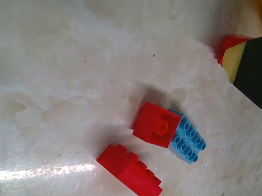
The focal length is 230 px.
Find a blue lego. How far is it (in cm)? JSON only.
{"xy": [188, 140], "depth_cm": 23.7}
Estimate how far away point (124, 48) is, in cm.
17.6
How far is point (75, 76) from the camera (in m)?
0.16
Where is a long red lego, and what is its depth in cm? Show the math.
Pixel: (130, 173)
Opposite edges: (123, 183), (140, 161)
Span in pixels = √((140 − 123)² + (183 − 161)²) = 28 px
Real span ≈ 2.4 cm
Distance = focal length × real span / span in pixels = 230 × 2.4 / 28 = 19.7 cm
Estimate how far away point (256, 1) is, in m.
0.26
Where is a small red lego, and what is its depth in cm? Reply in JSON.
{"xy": [156, 124], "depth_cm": 19.3}
